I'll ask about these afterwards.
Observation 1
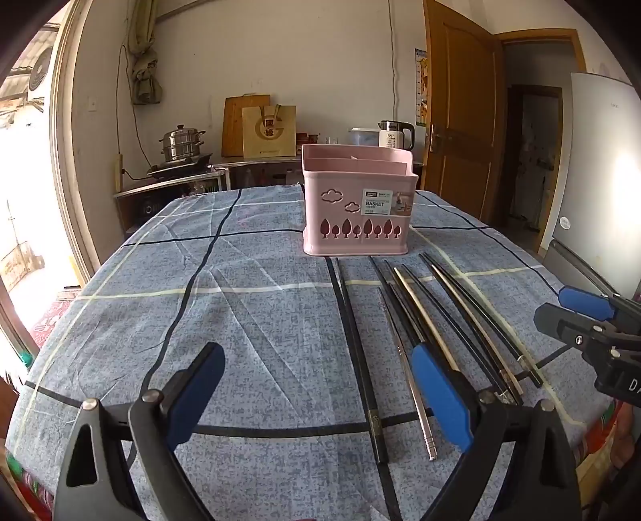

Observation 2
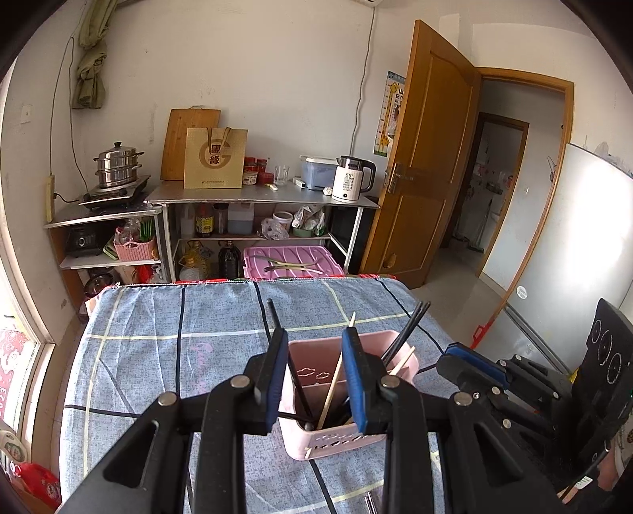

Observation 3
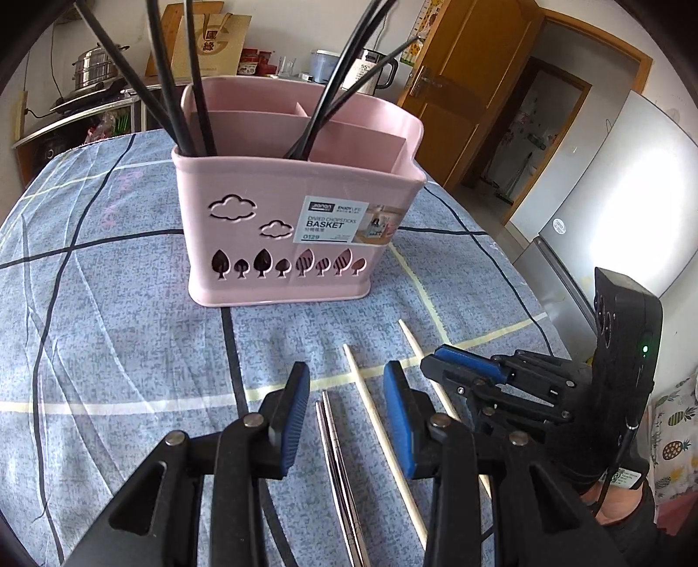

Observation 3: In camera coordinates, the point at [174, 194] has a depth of 8.9 in.
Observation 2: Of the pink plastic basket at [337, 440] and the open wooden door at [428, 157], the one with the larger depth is the open wooden door.
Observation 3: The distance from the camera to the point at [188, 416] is 4.9 in.
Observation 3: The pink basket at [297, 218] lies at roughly 5.6 in from the camera.
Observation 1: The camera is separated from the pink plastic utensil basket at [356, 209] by 11.5 in.
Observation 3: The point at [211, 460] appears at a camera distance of 2.5 in.
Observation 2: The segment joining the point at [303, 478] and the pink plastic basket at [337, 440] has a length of 2.9 in.
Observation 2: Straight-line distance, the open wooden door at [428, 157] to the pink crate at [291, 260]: 41.9 in.
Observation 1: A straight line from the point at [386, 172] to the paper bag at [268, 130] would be 46.7 in long.
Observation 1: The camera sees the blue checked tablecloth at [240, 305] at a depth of 9.1 in.
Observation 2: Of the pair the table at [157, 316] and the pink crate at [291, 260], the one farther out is the pink crate.
